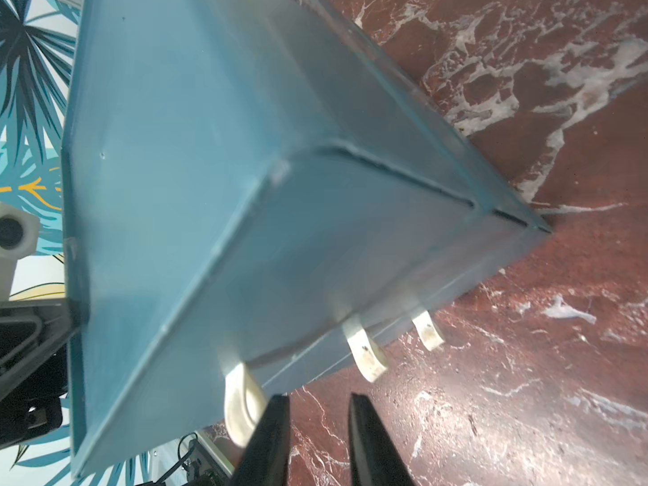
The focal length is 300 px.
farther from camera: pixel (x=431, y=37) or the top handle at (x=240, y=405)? pixel (x=431, y=37)
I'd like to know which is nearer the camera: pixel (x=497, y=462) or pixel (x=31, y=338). pixel (x=31, y=338)
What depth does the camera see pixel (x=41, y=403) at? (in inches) roughly 7.7 in
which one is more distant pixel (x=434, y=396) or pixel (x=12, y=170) pixel (x=12, y=170)
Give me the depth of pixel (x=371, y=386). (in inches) roughly 11.6 in
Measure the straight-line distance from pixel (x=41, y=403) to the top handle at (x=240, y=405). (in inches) roughly 7.5 in
